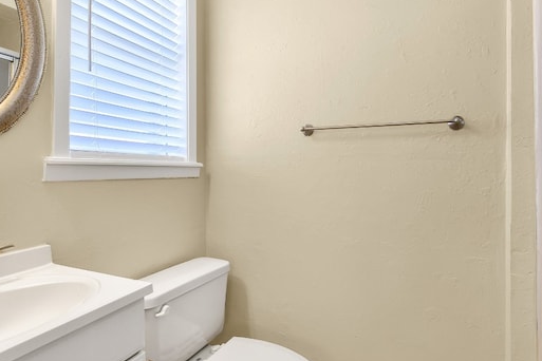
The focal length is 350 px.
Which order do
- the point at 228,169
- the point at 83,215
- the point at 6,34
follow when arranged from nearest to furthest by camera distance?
the point at 6,34 → the point at 83,215 → the point at 228,169

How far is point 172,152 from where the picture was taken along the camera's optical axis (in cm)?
164

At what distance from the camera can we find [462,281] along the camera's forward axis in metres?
1.30

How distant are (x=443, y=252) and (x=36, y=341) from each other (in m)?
1.27

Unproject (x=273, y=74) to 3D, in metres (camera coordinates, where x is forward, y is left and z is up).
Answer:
(1.62, -0.01, 0.50)

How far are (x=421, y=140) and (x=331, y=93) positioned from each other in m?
0.42

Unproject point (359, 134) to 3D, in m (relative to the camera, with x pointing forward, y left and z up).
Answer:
(1.45, -0.37, 0.19)

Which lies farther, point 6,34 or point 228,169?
point 228,169

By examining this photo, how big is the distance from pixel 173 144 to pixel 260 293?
0.82m

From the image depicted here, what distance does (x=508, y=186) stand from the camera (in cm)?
121

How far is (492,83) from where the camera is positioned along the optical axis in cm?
122

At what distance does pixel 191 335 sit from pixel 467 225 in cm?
114

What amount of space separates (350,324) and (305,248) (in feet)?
1.20

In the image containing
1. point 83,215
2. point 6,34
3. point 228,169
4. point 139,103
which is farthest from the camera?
point 228,169

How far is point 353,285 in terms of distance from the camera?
4.87ft

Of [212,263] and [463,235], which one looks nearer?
[463,235]

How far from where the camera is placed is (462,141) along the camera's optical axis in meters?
1.27

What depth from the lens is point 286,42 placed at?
1.58 meters

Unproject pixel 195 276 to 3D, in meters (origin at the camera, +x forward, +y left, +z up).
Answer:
(1.44, 0.30, -0.38)

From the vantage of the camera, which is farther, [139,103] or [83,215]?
[139,103]

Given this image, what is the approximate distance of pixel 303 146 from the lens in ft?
5.14

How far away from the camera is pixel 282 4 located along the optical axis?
158 cm

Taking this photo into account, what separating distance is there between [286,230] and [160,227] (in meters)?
0.56
